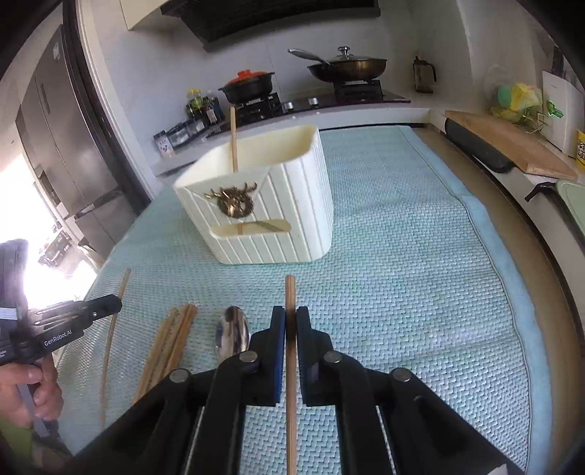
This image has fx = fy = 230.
- the lidded frying pan at (347,65)/the spot at pixel (348,189) farther from lens: the lidded frying pan at (347,65)
- viewer distance to the spot at pixel (278,82): 90.9 cm
- estimated depth of the spot at pixel (220,170): 28.9 cm
- closer one (the spot at pixel (466,158), the spot at pixel (298,180)): the spot at pixel (298,180)
- camera-nearest of the spot at pixel (278,334) and the spot at pixel (410,304): the spot at pixel (278,334)
